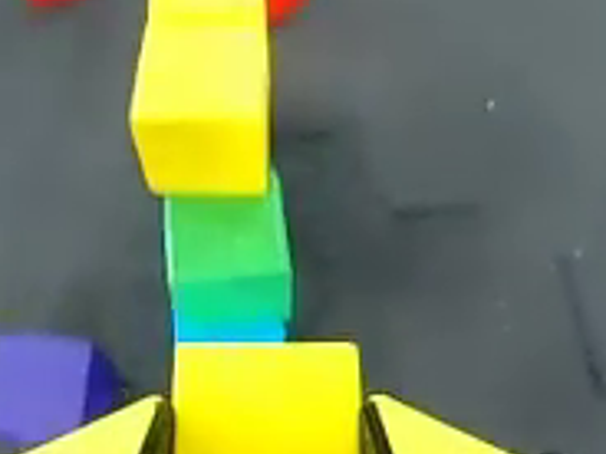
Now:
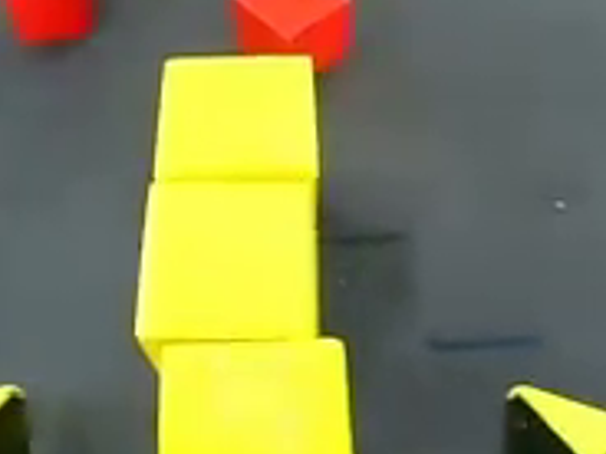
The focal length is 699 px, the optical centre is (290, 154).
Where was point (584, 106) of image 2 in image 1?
[519, 31]
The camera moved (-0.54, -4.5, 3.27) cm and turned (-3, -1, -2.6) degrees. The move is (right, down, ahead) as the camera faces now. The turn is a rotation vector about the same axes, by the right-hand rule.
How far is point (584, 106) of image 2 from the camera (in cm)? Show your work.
In image 1: (519, 31)
Lens distortion: too large to triangulate
Estimated depth ~ 24.8 cm
